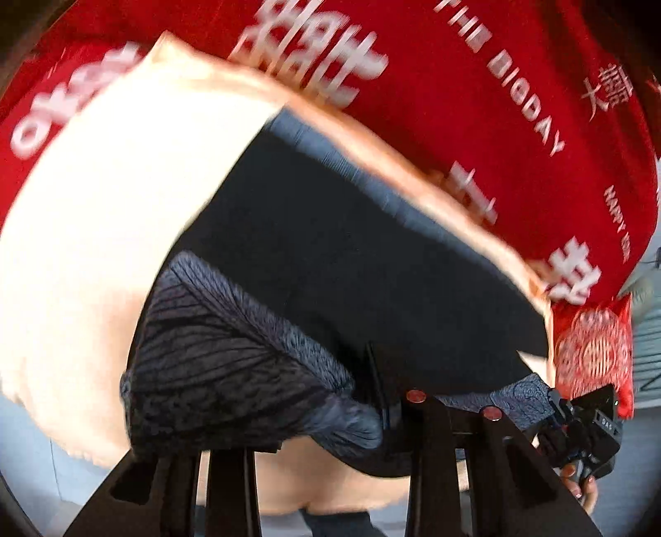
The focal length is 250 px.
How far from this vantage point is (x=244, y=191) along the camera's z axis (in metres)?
0.215

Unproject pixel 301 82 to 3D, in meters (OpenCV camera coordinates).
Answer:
(-0.041, -0.261, 0.265)

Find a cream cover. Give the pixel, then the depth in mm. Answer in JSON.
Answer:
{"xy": [124, 198], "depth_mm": 172}

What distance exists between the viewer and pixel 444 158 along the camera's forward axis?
12.28 inches

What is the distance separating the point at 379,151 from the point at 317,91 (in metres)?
0.125

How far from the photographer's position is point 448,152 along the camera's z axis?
301 millimetres

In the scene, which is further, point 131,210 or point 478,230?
point 478,230

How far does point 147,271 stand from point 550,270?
0.715 m

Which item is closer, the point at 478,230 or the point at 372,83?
the point at 372,83

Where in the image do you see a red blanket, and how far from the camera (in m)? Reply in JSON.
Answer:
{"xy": [475, 103], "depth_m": 0.217}

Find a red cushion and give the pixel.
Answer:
(595, 351)

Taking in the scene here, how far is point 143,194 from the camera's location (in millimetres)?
183

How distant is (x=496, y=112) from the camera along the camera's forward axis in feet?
0.710

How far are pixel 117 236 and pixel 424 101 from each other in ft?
1.178

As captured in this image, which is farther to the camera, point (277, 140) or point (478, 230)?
point (478, 230)

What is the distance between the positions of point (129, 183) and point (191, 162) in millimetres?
70

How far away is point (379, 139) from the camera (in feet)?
1.058

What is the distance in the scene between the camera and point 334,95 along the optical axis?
10.84 inches

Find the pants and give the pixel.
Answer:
(330, 264)

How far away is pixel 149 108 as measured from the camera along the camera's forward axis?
0.194 metres

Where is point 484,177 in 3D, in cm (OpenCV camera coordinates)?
(22.7, -15.3, 31.1)
